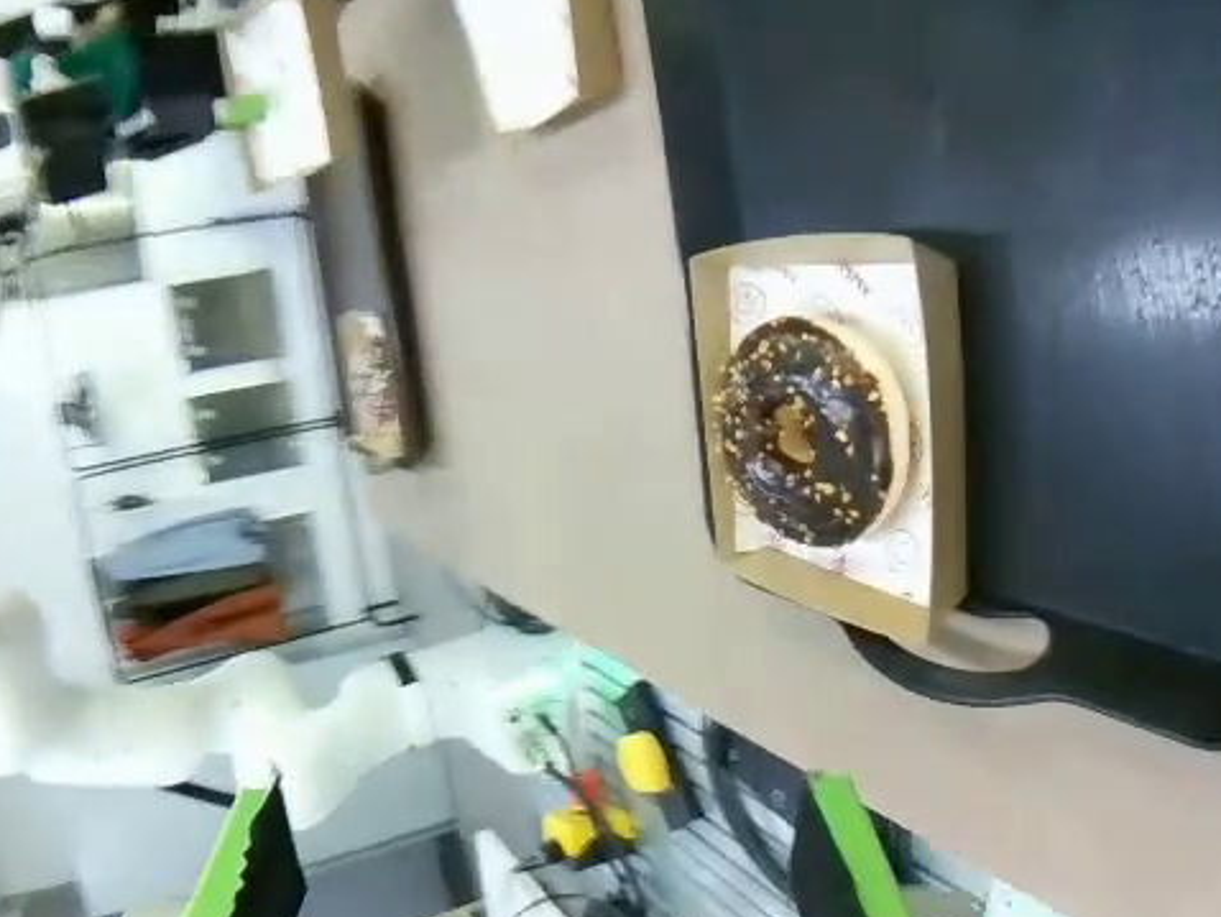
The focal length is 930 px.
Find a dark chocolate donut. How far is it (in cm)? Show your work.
Location: (803, 415)
Opposite edges: (781, 321), (832, 545)
Span in pixels = √((832 - 781)² + (545 - 321)²) = 230 px
Physical span ≈ 8.9 cm
Depth = focal length × physical span / span in pixels = 930 × 8.9 / 230 = 36.0 cm
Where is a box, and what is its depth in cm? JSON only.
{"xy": [874, 287], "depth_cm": 29.4}
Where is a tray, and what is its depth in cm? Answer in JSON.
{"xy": [1046, 95], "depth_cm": 23.9}
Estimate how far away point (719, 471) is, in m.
0.408
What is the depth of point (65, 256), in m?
3.750
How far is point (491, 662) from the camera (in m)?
1.068
